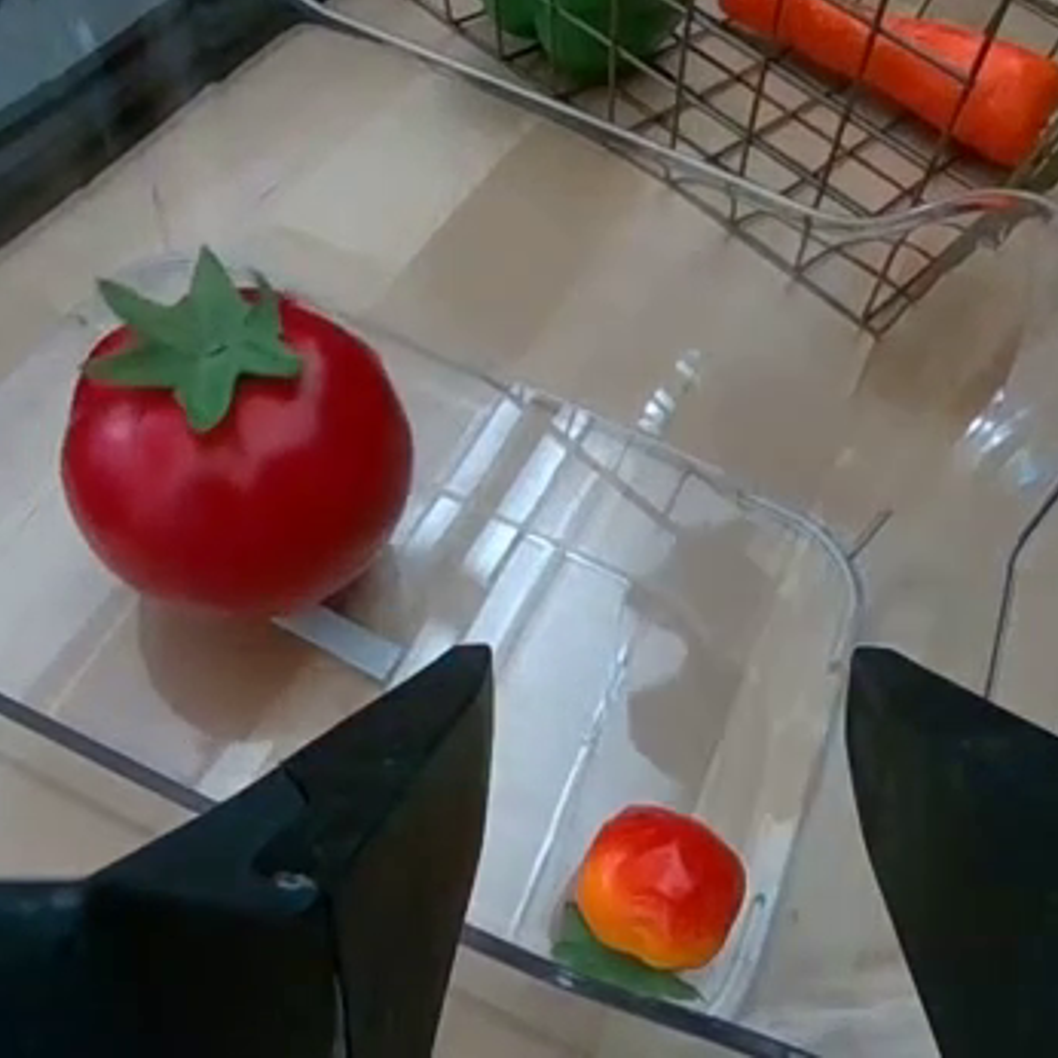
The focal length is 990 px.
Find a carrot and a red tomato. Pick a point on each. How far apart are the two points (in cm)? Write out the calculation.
Carrot: pixel (1016, 96), depth ~ 36.4 cm
Red tomato: pixel (233, 518), depth ~ 18.3 cm
Difference in the image plane ~ 27.3 cm
Depth difference = 36.4 - 18.3 = 18.1 cm
Total distance = sqrt(difference in the image plane**2 + depth difference**2) = sqrt(27.3**2 + 18.1**2) = 32.8 cm
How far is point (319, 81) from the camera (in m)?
0.350
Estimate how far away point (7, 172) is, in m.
0.288
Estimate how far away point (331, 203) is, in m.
0.316
